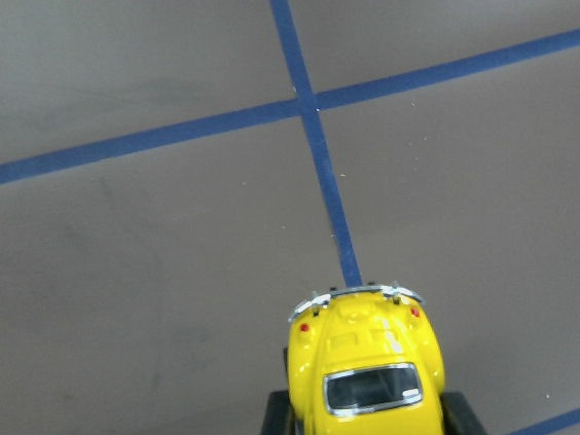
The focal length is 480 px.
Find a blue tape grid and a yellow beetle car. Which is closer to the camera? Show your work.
Blue tape grid: pixel (310, 103), depth ≈ 27.5 cm
Yellow beetle car: pixel (366, 377), depth ≈ 12.7 cm
Depths: 12.7 < 27.5
Closer to the camera: yellow beetle car
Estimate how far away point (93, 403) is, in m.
0.270
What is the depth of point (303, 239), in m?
0.280
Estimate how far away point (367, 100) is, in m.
0.280
